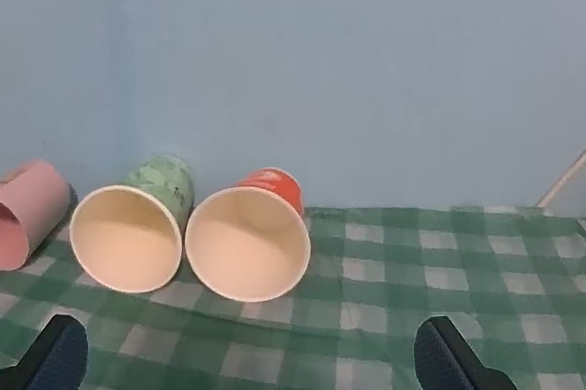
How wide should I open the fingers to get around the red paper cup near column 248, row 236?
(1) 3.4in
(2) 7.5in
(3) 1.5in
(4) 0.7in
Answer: (1)
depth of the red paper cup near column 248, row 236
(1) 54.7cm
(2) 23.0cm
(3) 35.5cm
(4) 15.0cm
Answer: (3)
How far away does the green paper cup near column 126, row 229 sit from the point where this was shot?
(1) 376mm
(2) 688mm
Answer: (1)
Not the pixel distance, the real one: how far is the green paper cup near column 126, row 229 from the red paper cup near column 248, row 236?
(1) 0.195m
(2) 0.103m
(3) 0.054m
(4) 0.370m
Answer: (2)
